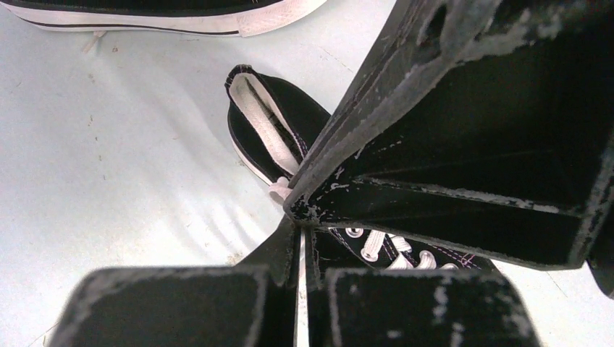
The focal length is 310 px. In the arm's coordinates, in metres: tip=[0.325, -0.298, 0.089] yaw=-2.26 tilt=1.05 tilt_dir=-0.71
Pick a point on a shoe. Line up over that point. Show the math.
Shoe: at (208, 17)
Where the gripper would land: (301, 217)
Error right in the image ≈ -0.069 m
Error up in the image ≈ 0.142 m
Image right, in the arm's axes = (cos(yaw), sin(yaw)) = (cos(-2.26), sin(-2.26)) = (-0.636, -0.772)
Image up, in the arm's axes = (-sin(yaw), cos(yaw)) = (0.772, -0.636)
Move = error right * image right + error up * image up = -0.069 * (-0.636, -0.772) + 0.142 * (0.772, -0.636) = (0.154, -0.037) m
Target = tip + move = (0.325, -0.298) + (0.154, -0.037) = (0.479, -0.335) m
Length of the move = sqrt(0.154^2 + (-0.037)^2) = 0.158 m
Lined up before moving (within 0.02 m)? 0.158 >= 0.02, so no
